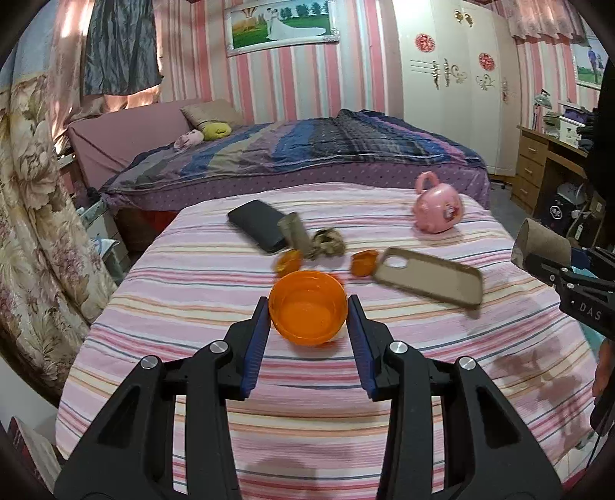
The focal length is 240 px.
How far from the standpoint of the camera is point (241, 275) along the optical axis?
323 mm

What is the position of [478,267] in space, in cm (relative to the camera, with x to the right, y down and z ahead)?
(25.1, 3.3, 28.1)

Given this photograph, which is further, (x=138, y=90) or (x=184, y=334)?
(x=138, y=90)

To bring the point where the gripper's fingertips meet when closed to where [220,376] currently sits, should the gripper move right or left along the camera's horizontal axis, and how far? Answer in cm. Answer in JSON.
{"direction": "left", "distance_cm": 2.8}

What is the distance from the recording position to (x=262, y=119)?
8.481 ft

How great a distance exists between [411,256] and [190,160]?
3.802 feet

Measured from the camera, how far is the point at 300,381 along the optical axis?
191 millimetres

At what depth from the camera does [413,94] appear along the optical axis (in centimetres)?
176.0

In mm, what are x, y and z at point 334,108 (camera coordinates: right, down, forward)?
(321, -1598, 2459)

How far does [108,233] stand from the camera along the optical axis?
41.33 inches

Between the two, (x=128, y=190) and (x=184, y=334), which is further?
(x=128, y=190)

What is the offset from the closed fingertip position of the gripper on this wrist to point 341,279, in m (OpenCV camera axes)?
(0.045, 0.009, 0.171)

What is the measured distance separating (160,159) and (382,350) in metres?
1.636

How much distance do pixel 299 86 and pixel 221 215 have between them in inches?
101.73

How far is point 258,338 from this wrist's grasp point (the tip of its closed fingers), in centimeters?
4.8

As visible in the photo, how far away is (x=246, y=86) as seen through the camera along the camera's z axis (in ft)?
7.700

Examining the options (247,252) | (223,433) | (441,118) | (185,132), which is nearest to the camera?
(223,433)

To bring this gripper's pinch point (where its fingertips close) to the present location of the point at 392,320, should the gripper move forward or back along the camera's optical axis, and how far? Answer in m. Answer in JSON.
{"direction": "forward", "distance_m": 0.106}

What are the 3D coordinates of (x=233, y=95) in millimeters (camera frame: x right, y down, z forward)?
(-909, -1838, 2414)

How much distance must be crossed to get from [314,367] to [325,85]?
288.5cm

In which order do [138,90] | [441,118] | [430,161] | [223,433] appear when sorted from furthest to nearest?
1. [441,118]
2. [138,90]
3. [430,161]
4. [223,433]

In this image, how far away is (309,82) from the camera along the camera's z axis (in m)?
2.303

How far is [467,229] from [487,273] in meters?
0.122

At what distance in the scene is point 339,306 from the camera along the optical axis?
0.363 ft

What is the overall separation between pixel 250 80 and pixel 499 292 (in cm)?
304.8

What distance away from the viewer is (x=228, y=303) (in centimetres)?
28.0

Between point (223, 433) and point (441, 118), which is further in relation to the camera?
point (441, 118)
